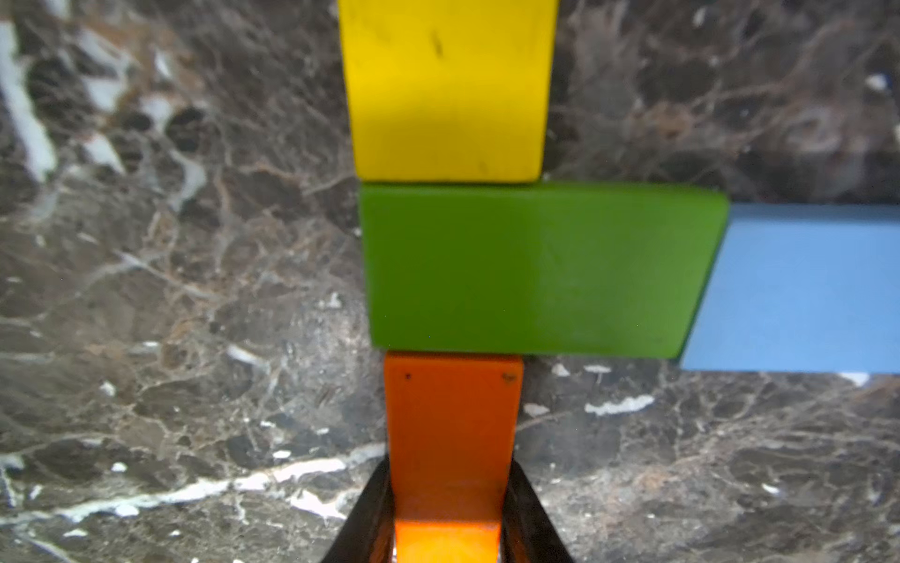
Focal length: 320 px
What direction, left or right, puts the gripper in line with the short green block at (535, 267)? right
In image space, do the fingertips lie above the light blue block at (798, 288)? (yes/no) No.
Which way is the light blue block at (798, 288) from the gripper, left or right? right
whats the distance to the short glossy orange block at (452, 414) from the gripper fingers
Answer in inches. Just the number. 1.4
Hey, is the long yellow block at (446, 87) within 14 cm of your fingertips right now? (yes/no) Yes.
